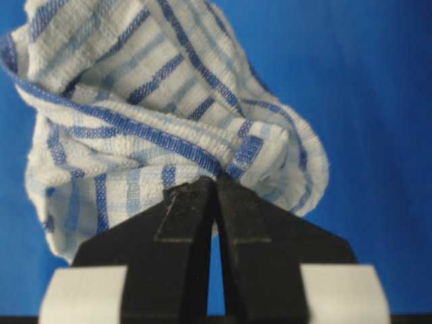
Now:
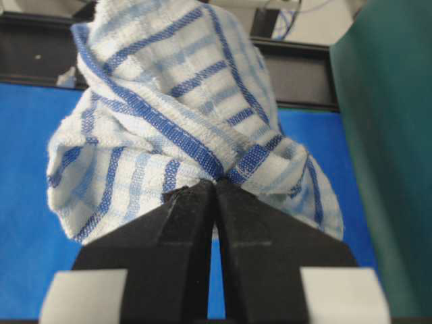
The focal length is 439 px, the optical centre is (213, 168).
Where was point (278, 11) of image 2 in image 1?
out of view
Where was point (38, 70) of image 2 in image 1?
out of view
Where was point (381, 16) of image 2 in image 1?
out of view
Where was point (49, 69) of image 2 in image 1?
out of view
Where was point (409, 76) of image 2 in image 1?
out of view
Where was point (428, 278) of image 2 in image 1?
out of view
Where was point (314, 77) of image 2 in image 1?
out of view
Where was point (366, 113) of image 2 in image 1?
out of view
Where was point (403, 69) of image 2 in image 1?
out of view
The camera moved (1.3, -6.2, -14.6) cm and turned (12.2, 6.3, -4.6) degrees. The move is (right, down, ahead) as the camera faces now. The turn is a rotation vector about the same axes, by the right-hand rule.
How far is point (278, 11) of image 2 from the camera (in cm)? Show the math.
In image 1: out of view, so can't triangulate
Depth ≈ 103.1 cm
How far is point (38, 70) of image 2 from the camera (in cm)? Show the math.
In image 1: out of view, so can't triangulate
Depth ≈ 71.8 cm
